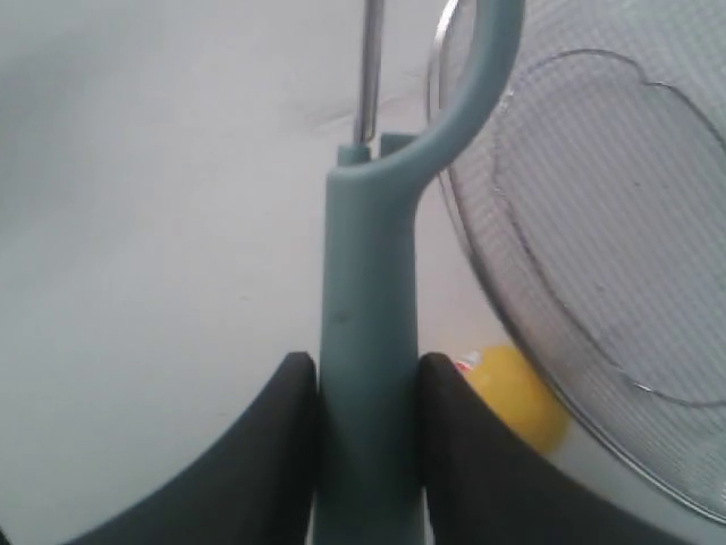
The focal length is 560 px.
Q1. Tell me if the surface at (x=722, y=359) is nearer to the camera than 7 in. Answer in JSON.
A1. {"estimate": false}

Q2. From where this photo was taken, how far away is the surface at (x=641, y=118) in inches? Answer in JSON.
A2. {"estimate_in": 12.3}

Q3. For this image, is the surface at (x=106, y=430) less than 20 in away from the camera? Answer in JSON.
A3. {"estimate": true}

